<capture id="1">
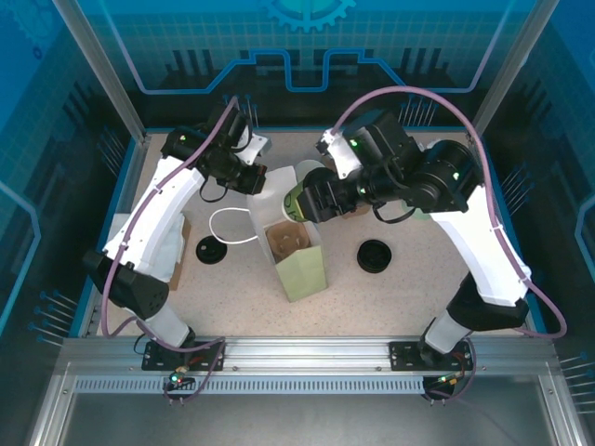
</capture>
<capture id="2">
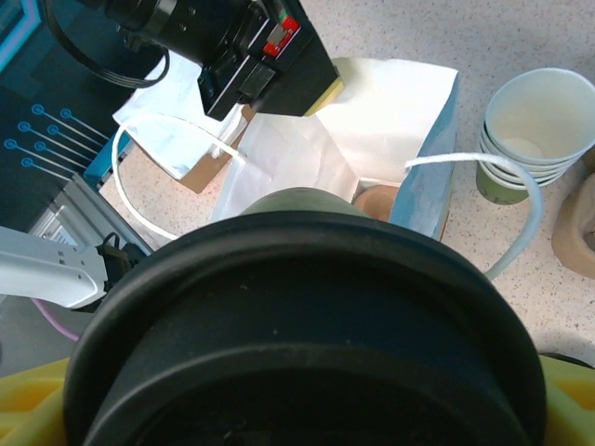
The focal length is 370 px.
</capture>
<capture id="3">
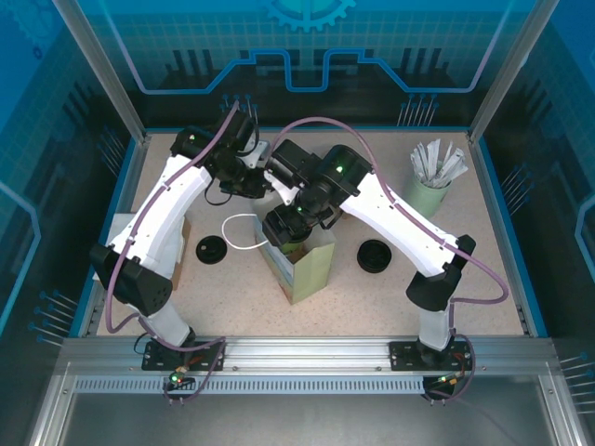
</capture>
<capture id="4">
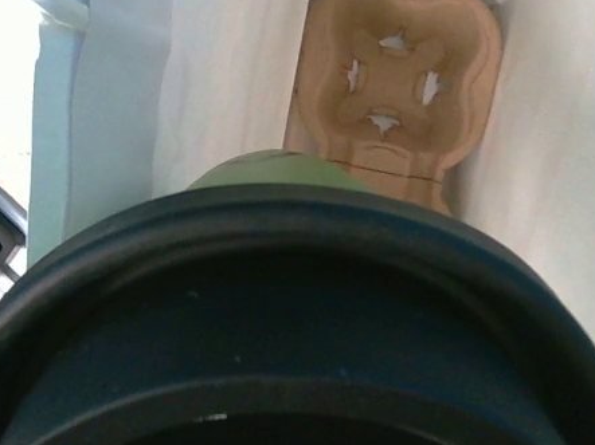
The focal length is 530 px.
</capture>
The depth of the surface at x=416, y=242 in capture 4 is 6.1 cm.
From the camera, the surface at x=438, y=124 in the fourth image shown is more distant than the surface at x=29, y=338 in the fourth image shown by 28.1 cm.
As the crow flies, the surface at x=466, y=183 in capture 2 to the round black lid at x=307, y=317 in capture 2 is 48.6 cm.
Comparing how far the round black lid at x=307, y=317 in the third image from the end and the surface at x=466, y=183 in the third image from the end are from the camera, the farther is the surface at x=466, y=183 in the third image from the end.
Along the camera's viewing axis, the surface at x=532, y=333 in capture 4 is 6.7 cm out.
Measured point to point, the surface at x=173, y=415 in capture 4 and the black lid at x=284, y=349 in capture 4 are 1.3 cm apart.
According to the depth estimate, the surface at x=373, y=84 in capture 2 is 25.2 cm from the camera.
